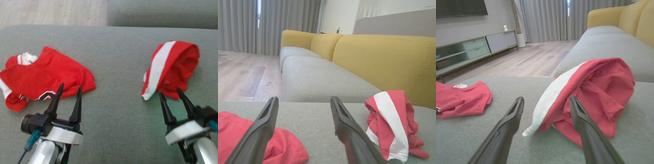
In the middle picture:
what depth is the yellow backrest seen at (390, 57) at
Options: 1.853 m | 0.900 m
0.900 m
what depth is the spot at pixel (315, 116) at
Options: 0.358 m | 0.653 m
0.358 m
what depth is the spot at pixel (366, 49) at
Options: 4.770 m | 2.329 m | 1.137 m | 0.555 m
1.137 m
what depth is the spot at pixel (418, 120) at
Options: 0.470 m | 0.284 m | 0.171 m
0.470 m
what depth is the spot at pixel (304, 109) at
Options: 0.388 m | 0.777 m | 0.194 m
0.388 m
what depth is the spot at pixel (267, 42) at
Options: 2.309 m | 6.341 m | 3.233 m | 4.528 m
3.233 m
